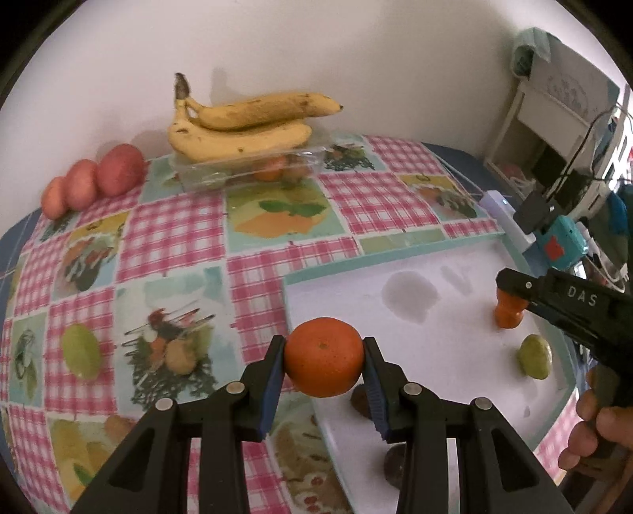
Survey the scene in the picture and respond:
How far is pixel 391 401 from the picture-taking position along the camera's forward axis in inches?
2.72

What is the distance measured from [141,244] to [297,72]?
0.326 metres

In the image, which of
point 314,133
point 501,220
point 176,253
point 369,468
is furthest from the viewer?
point 501,220

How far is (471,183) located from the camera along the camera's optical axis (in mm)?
354

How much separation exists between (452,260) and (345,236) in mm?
124

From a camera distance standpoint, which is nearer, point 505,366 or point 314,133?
point 505,366

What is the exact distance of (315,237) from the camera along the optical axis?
23.1 cm

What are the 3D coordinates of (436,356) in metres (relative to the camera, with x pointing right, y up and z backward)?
(0.099, -0.067, -0.183)

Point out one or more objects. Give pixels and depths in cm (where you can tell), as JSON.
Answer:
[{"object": "orange mandarin", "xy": [323, 356], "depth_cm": 9.7}, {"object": "green fruit", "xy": [535, 357]}, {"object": "white mat", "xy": [455, 356], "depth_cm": 18.5}]

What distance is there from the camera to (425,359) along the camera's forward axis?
181 millimetres

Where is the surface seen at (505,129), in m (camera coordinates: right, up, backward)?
(0.458, 0.370, -0.386)

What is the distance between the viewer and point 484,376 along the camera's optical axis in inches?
6.92

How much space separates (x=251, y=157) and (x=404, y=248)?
17.5 cm

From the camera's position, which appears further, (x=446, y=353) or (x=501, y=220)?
(x=501, y=220)

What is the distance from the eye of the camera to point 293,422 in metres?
0.148

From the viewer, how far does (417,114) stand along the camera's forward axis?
376 millimetres

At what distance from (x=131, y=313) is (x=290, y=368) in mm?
169

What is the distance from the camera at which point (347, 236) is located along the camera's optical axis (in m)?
0.235
